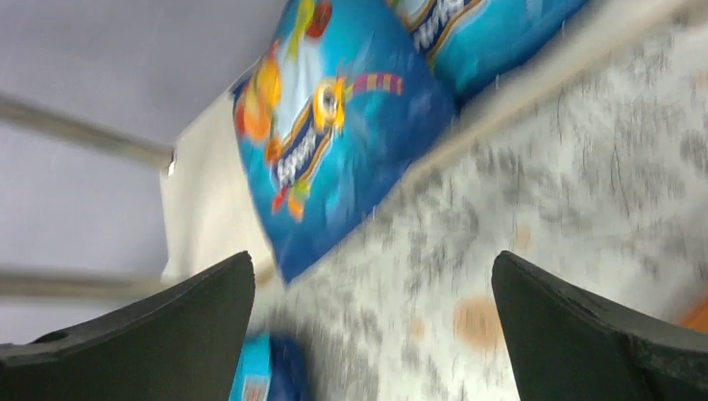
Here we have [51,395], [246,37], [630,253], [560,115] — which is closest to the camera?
[51,395]

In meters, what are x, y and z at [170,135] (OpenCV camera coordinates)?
(-0.227, -0.081, 0.526)

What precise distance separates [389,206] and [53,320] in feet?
1.60

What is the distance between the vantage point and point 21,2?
15.25 inches

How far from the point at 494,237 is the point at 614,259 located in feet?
0.26

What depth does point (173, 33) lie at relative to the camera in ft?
1.55

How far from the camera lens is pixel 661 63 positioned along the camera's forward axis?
263mm

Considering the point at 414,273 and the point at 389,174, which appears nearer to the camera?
the point at 389,174

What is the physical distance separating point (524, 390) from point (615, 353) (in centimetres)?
5.3

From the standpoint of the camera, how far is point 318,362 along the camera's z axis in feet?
1.23

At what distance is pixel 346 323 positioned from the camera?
1.200ft

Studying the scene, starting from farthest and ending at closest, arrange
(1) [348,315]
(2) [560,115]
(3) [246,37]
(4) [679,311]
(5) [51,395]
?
(3) [246,37] > (1) [348,315] > (2) [560,115] > (4) [679,311] > (5) [51,395]

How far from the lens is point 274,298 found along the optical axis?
0.42 meters

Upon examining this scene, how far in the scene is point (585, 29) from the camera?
0.23 m

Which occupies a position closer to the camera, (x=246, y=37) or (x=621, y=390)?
(x=621, y=390)

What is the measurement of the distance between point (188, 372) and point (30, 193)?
0.48m

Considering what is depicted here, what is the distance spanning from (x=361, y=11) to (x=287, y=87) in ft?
0.27

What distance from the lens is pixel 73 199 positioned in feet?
1.62

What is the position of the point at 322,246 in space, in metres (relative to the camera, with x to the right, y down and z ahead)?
(-0.023, 0.034, 0.307)

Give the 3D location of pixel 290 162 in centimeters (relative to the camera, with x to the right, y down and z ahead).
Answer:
(-4.8, -2.9, 31.7)

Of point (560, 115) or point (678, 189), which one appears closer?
point (678, 189)

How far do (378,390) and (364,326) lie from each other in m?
0.05

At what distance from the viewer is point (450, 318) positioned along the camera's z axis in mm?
311
